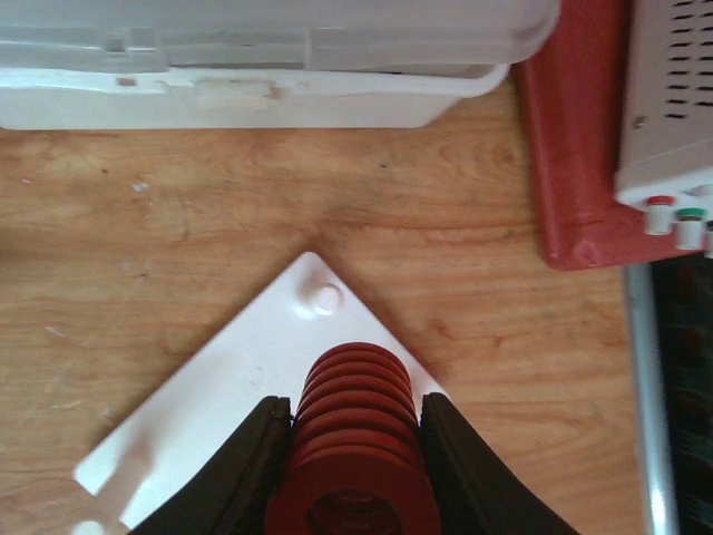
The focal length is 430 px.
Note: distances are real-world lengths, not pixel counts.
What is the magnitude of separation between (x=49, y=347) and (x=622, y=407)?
354 millimetres

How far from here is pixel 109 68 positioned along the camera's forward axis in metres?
0.165

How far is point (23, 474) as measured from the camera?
21.2 cm

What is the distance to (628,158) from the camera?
236 mm

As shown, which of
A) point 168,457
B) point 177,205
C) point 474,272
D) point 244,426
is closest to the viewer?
point 244,426

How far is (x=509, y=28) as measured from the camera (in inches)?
6.97

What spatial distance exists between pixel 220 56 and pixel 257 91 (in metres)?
0.021

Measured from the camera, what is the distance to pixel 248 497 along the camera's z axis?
0.204 ft

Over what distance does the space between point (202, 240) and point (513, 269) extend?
0.194 m

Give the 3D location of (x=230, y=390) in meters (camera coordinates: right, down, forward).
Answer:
(-0.063, 0.065, 0.223)

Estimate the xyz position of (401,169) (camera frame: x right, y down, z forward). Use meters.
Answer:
(0.030, -0.059, 0.270)

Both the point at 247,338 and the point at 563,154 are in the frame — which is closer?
the point at 247,338

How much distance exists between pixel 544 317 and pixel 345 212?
5.89 inches

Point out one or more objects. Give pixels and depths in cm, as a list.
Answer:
- large red coil spring [357,429]: 8.2 cm

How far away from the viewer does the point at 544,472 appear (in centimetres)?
27.8

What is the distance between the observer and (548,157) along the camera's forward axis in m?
0.265

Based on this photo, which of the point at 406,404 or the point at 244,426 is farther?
the point at 406,404

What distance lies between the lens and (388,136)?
0.887 ft
